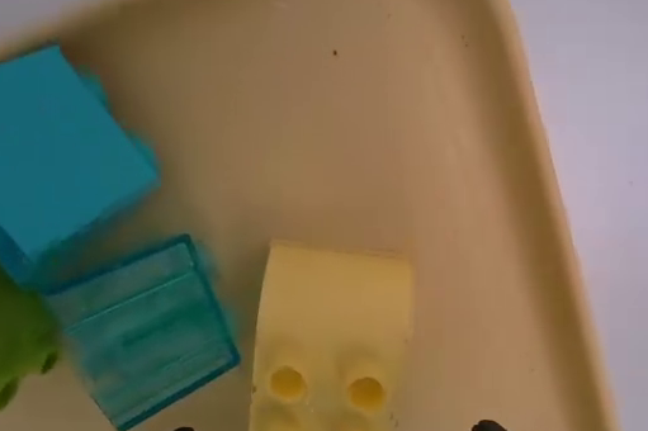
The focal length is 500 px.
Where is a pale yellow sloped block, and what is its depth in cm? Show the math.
Location: (334, 307)
Endpoints: (254, 352), (401, 370)
Span in pixels = √((401 − 254)² + (370 − 352)²) = 148 px
Real span ≈ 3.2 cm
Depth = focal length × real span / span in pixels = 500 × 3.2 / 148 = 10.8 cm
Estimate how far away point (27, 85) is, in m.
0.090
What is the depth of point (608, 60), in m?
0.107
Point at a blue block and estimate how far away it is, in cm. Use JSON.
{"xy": [38, 154], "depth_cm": 8.9}
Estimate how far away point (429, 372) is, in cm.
12.7
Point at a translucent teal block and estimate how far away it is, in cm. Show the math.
Location: (146, 332)
Endpoints: (77, 366), (218, 302)
Span in pixels = √((218 − 77)² + (366 − 302)²) = 155 px
Real span ≈ 3.2 cm
Depth = focal length × real span / span in pixels = 500 × 3.2 / 155 = 10.3 cm
